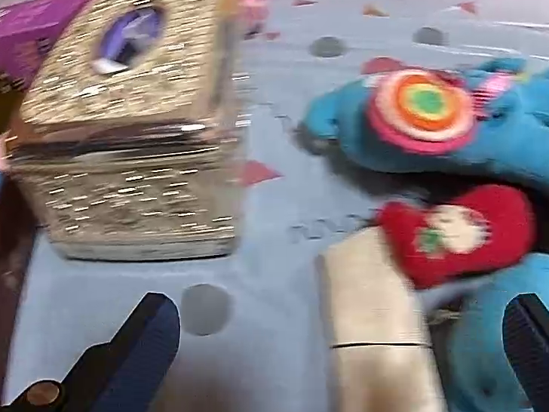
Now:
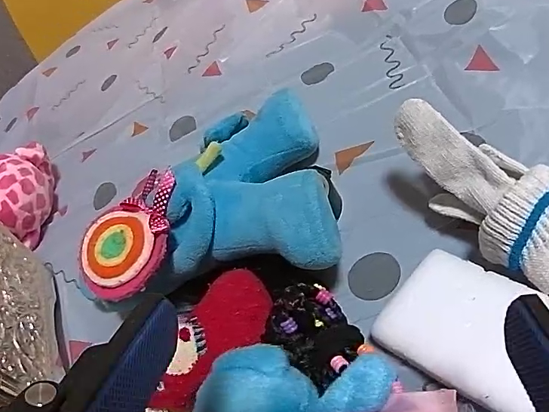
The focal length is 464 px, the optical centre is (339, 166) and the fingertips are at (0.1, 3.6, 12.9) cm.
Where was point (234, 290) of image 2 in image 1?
[515, 204]
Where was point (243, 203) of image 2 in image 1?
out of view
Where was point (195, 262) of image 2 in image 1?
[479, 161]
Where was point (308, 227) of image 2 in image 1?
out of view
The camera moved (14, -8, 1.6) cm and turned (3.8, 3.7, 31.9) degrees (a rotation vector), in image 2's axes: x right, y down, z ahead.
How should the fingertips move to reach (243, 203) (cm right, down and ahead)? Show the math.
Same point in image 1: out of view, so can't triangulate
Depth by eye ≈ 25.5 cm
Right of the camera = (x - centre x) × depth / focal length = (243 - 339) × 25.5 / 464 = -5.3 cm
Down from the camera = (y - centre y) × depth / focal length = (203 - 166) × 25.5 / 464 = 2.0 cm
From the fingertips = (right, down, depth) - fingertips = (-5.3, 2.0, 25.5) - (0.1, 3.6, 12.9) = (-5.4, -1.6, 12.6) cm
Would the fingertips close on that exact spot? no
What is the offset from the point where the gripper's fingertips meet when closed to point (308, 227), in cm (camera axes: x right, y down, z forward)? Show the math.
Same point in image 1: out of view, so can't triangulate
Depth by eye ≈ 22.2 cm
Right of the camera = (x - centre x) × depth / focal length = (308 - 339) × 22.2 / 464 = -1.5 cm
Down from the camera = (y - centre y) × depth / focal length = (227 - 166) × 22.2 / 464 = 2.9 cm
From the fingertips = (right, down, depth) - fingertips = (-1.5, 2.9, 22.2) - (0.1, 3.6, 12.9) = (-1.6, -0.7, 9.3) cm
Would the fingertips close on that exact spot? no
